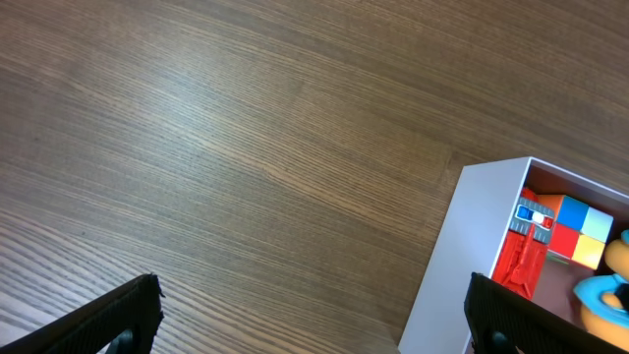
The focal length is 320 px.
Looking at this photo, what's the depth of the point at (146, 120), in cm? Digits only.
30.0

Now find how far the point at (164, 155) is from the point at (316, 324). Report lengths in cm. Digits only.
21.5

Please report the distance between the lens and the point at (164, 155). Report lengths in cm. Digits only.
30.0

I'd like the distance from the camera to the point at (316, 324). Report lengths in cm. Digits only.
30.0

Estimate how far from the lens the point at (39, 306) is. Report lengths in cm. Digits only.
28.5

